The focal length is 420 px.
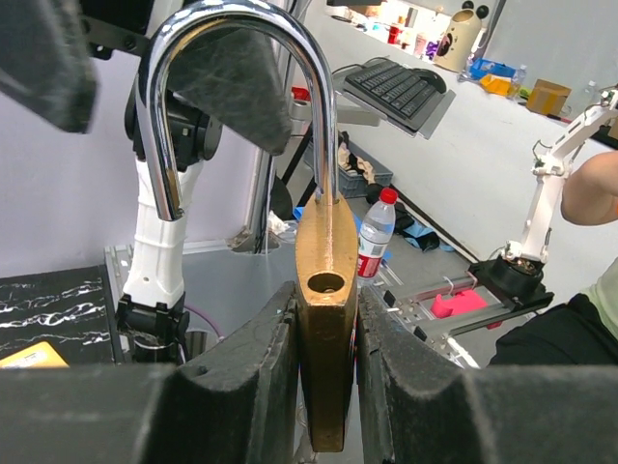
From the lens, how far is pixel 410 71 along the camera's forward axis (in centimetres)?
91.2

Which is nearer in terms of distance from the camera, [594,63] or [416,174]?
[594,63]

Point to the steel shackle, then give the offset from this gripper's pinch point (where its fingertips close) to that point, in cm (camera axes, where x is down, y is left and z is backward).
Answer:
(159, 109), offset (-5.2, 4.7, 3.4)

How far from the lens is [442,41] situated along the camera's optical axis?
2663 millimetres

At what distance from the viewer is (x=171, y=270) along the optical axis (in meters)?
0.54

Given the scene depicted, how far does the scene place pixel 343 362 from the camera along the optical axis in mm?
110

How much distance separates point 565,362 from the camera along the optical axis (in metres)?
0.81

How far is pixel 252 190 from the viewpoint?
0.89 meters

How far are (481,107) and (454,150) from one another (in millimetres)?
308

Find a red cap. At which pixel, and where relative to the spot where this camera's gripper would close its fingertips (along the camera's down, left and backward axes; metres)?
(388,195), offset (-0.089, -0.148, -0.648)

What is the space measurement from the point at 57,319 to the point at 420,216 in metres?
2.54

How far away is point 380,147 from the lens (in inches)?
126.07

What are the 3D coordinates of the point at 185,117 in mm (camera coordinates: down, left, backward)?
(-124, 132, -460)

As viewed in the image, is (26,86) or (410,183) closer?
(26,86)

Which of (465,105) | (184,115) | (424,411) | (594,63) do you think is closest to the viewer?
(424,411)

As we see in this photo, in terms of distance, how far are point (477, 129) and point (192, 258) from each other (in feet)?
6.98

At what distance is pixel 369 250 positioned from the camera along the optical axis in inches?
33.08

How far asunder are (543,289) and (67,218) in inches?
39.96

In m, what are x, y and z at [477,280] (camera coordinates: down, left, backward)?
(0.117, -0.406, -0.978)
